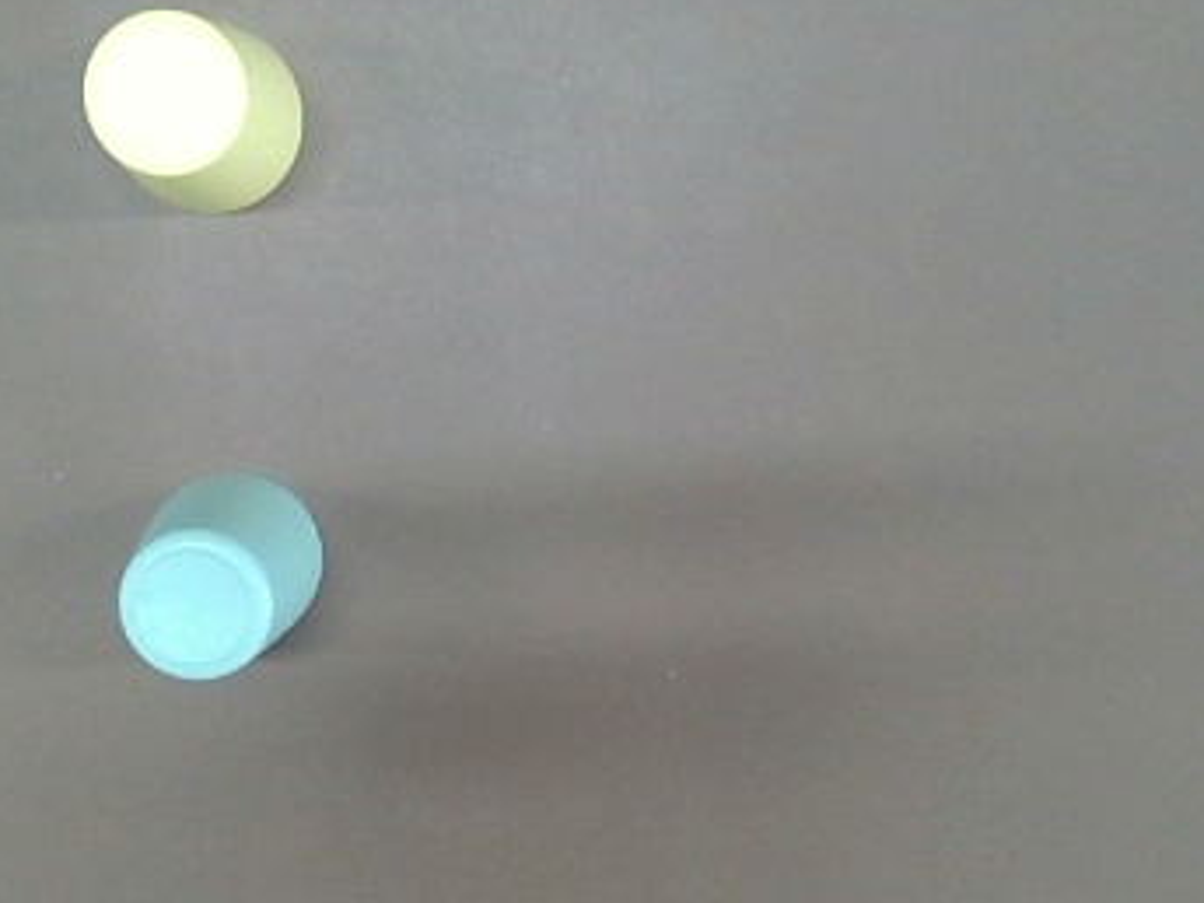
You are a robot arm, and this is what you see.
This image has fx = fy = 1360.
Question: What's the actual width across the blue cup located at 225,572? Answer in a sentence.
Answer: A gripper closing on the blue cup located at 225,572 needs an opening of about 6.7 cm.

Question: What's the depth of the blue cup located at 225,572 in this frame? Answer in a sentence.
Answer: The camera sees the blue cup located at 225,572 at a depth of 49.1 cm.

